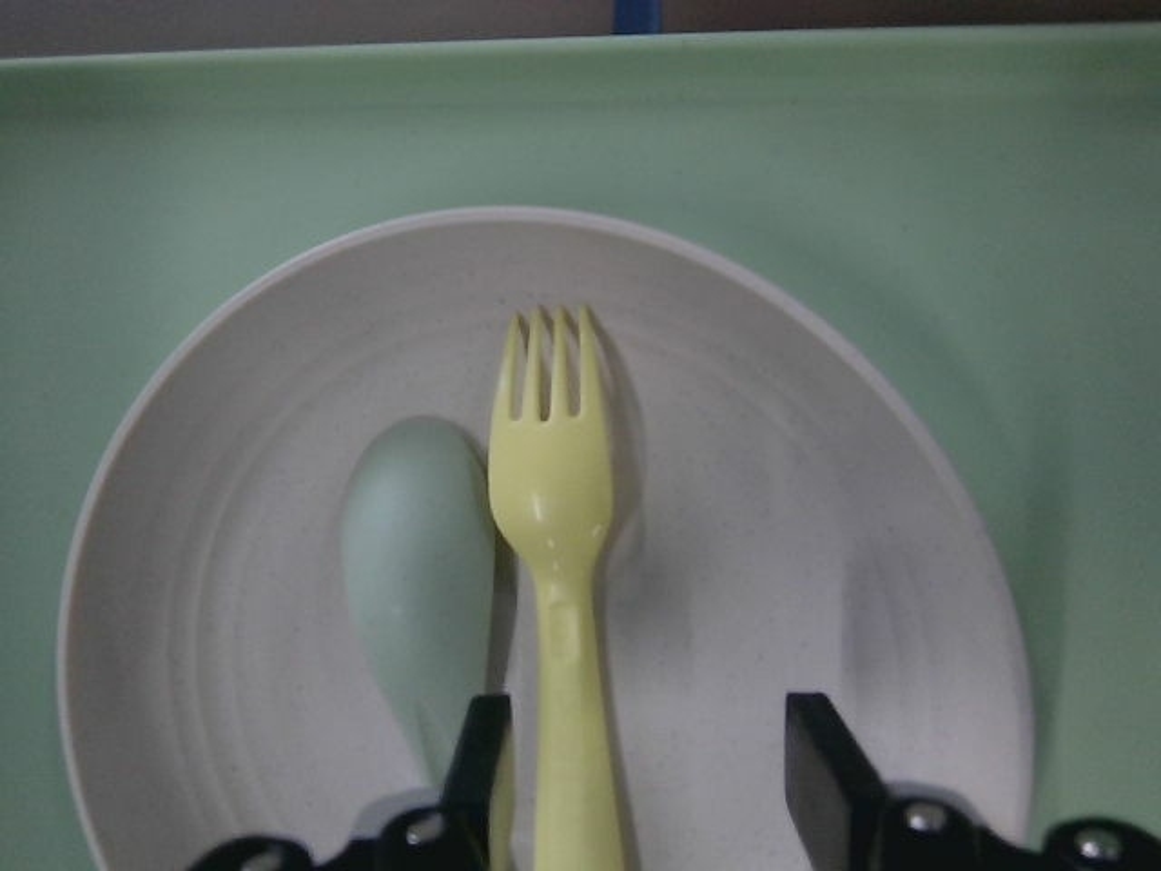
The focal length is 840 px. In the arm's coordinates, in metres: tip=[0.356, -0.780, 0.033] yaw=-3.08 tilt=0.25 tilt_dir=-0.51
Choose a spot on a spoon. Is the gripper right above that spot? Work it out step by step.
Spoon: at (419, 581)
Going straight down, the gripper lands at: (663, 705)
Error right in the image ≈ -0.049 m
Error up in the image ≈ 0.029 m
Image right, in the arm's axes = (cos(yaw), sin(yaw)) = (cos(-3.08), sin(-3.08)) = (-0.998, -0.062)
Image up, in the arm's axes = (-sin(yaw), cos(yaw)) = (0.062, -0.998)
Move = error right * image right + error up * image up = -0.049 * (-0.998, -0.062) + 0.029 * (0.062, -0.998) = (0.051, -0.026) m
New position = tip + move = (0.356, -0.780) + (0.051, -0.026) = (0.407, -0.806) m
Distance to move = sqrt(0.051^2 + (-0.026)^2) = 0.057 m
Lined up (within 0.02 m)? 0.057 >= 0.02, so no
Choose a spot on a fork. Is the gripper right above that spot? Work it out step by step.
Fork: at (554, 547)
Going straight down, the gripper lands at: (663, 705)
Error right in the image ≈ -0.020 m
Error up in the image ≈ 0.036 m
Image right, in the arm's axes = (cos(yaw), sin(yaw)) = (cos(-3.08), sin(-3.08)) = (-0.998, -0.062)
Image up, in the arm's axes = (-sin(yaw), cos(yaw)) = (0.062, -0.998)
Move = error right * image right + error up * image up = -0.020 * (-0.998, -0.062) + 0.036 * (0.062, -0.998) = (0.022, -0.035) m
New position = tip + move = (0.356, -0.780) + (0.022, -0.035) = (0.378, -0.815) m
Distance to move = sqrt(0.022^2 + (-0.035)^2) = 0.041 m
Lined up (within 0.02 m)? 0.041 >= 0.02, so no
